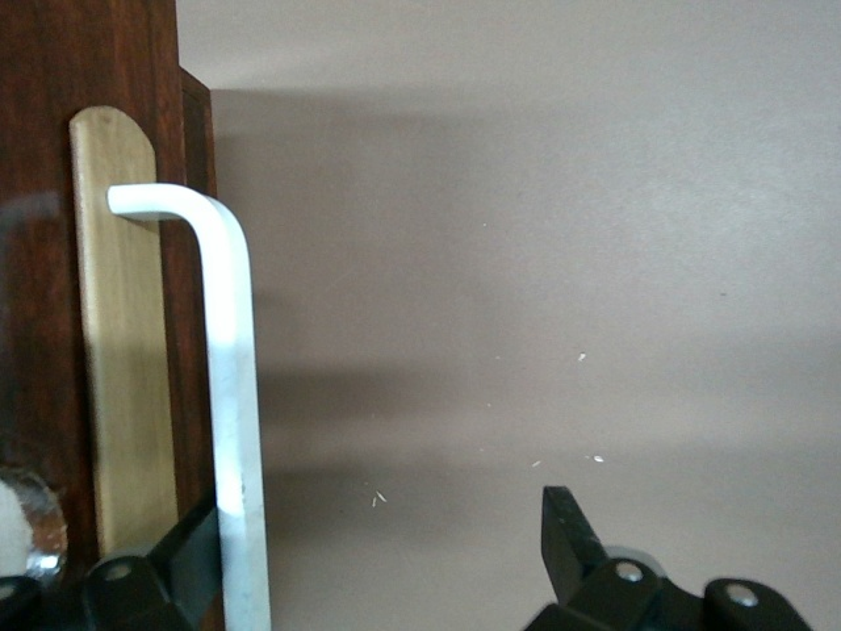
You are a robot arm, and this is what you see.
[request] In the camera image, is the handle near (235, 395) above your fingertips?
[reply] Yes.
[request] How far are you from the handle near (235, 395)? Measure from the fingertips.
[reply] 6.9 cm.
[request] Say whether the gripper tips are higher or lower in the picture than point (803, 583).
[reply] Higher.
